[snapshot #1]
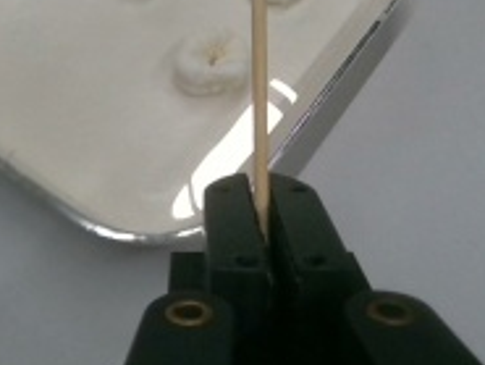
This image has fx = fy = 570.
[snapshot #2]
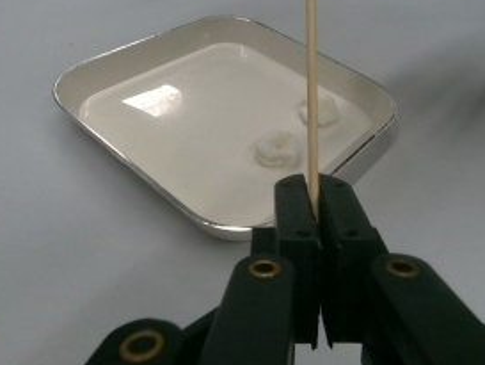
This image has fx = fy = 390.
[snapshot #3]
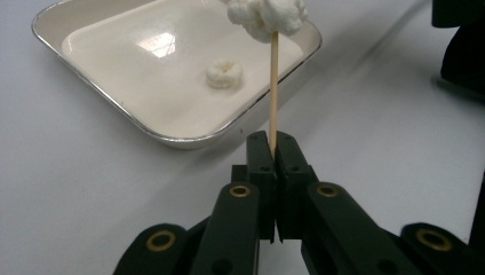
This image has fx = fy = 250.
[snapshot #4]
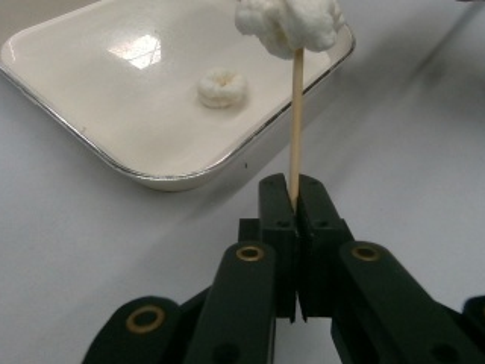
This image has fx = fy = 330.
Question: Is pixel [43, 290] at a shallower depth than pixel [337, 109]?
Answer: yes

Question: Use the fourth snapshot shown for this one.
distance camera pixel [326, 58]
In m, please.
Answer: 0.19

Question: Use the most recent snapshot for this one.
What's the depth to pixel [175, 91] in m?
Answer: 0.16

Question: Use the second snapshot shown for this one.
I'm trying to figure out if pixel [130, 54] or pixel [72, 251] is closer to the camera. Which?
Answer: pixel [72, 251]

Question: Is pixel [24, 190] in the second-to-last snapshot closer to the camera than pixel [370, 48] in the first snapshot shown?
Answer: yes

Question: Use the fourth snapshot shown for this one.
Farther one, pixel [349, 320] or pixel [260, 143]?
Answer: pixel [260, 143]

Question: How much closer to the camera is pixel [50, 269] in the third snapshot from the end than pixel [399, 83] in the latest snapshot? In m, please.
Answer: 0.03

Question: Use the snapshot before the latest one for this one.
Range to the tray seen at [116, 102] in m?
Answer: 0.12

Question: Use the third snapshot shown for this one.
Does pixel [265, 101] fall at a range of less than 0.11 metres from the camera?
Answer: no

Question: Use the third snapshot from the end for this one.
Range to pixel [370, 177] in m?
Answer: 0.21

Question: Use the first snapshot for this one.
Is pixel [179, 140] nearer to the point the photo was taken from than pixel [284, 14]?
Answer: yes

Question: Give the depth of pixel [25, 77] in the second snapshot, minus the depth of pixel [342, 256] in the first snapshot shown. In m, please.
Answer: 0.16

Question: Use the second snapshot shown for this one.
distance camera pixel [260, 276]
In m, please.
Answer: 0.07

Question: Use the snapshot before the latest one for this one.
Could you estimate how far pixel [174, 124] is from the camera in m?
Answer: 0.14

